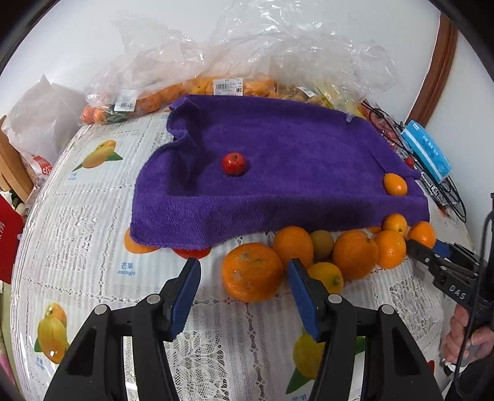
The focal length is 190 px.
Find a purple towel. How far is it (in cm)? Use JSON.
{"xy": [277, 172], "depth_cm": 20.3}
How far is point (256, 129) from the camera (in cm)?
25.2
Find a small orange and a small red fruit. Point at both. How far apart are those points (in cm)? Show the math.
Small orange: at (395, 183), depth ≈ 19.5 cm
Small red fruit: at (233, 163), depth ≈ 18.1 cm
Gap in the image plane ≈ 21.6 cm
Depth gap = 19.5 − 18.1 = 1.4 cm
Total distance = √(gap in the image plane² + depth gap²) = √(21.6² + 1.4²) = 21.6 cm
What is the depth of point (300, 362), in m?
0.10
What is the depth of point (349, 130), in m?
0.29
